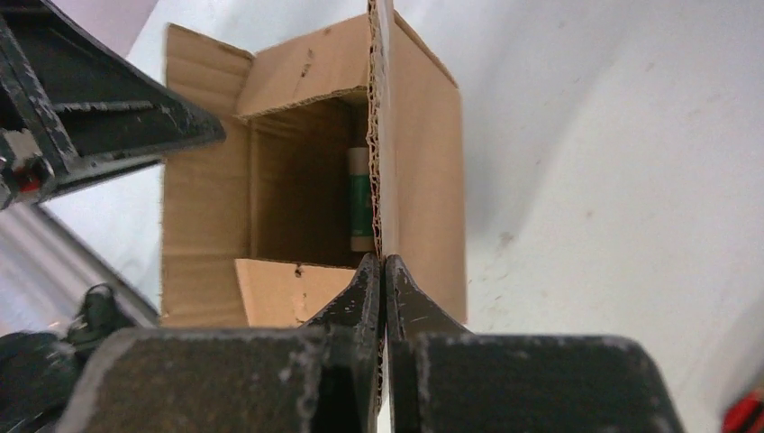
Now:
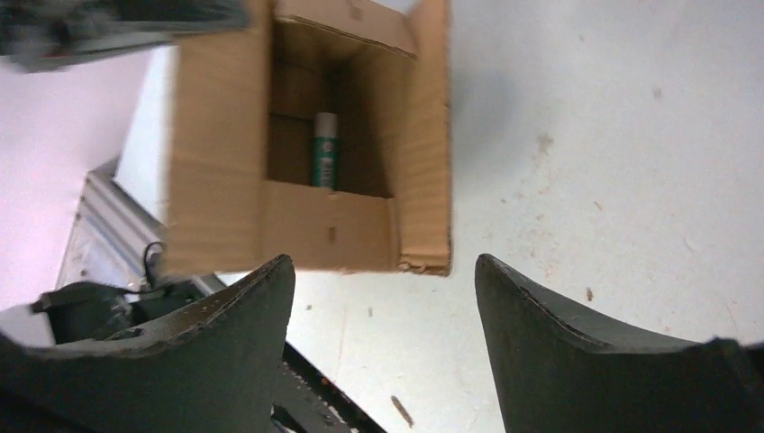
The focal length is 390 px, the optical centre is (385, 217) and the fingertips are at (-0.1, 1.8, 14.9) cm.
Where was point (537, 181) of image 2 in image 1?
[498, 268]
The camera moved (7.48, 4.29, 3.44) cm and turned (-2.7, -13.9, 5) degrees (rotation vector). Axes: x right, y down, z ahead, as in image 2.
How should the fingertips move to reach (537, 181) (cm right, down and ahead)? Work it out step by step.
Match in image 1: (498, 268)
Lens distortion: small
Without the rotation = (498, 268) rotated by (2.7, 13.9, -5) degrees = (614, 238)
Parallax in x = 614 - 537 = 77 px
Pixels from centre = 614 - 385 = 229 px
Depth = (focal length * move right - pixels from centre * move ahead) / parallax = (390 * 7.48 - 229 * 3.44) / 77 = (2917.2 - 787.76) / 77 = 2129.44 / 77 = 27.7 cm
Right of the camera = (x - centre x) * depth / focal length = (537 - 385) * 27.7 / 390 = 10.8 cm
Down from the camera = (y - centre y) * depth / focal length = (181 - 217) * 27.7 / 390 = -2.6 cm
Offset = (right, down, depth) - fingertips = (10.8, -2.6, 27.7) - (-0.1, 1.8, 14.9) = (10.9, -4.4, 12.8) cm
Between the fingers? no
